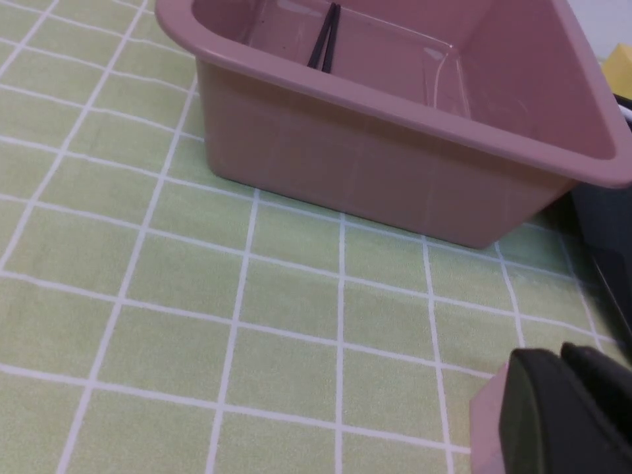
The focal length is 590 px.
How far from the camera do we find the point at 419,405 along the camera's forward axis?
249 millimetres

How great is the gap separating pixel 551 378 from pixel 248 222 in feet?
0.677

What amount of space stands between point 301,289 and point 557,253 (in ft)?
0.567

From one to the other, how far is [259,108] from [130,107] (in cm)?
10.4

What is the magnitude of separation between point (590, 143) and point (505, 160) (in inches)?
2.49

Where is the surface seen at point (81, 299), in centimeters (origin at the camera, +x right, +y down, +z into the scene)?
(-9.2, 2.4, 23.4)

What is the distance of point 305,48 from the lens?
0.425 meters

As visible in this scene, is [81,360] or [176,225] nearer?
[81,360]

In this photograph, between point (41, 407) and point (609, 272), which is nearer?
point (41, 407)

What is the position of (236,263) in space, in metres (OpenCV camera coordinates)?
(-0.036, 0.012, 0.271)

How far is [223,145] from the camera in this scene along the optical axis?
279 millimetres

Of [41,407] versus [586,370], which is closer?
[586,370]

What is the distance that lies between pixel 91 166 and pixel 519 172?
0.198 m

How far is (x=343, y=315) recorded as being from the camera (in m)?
0.269

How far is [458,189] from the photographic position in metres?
0.283

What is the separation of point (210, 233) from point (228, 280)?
0.028m

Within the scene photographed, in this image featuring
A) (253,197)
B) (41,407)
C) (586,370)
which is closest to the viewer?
(586,370)

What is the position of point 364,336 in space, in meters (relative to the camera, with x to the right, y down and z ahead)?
(0.022, 0.045, 0.265)

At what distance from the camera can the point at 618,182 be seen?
0.834ft

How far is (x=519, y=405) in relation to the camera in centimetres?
10.6

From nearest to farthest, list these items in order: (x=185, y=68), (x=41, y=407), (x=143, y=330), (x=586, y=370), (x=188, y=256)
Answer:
1. (x=586, y=370)
2. (x=41, y=407)
3. (x=143, y=330)
4. (x=188, y=256)
5. (x=185, y=68)

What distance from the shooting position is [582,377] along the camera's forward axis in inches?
4.01

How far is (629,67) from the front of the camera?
51.9cm
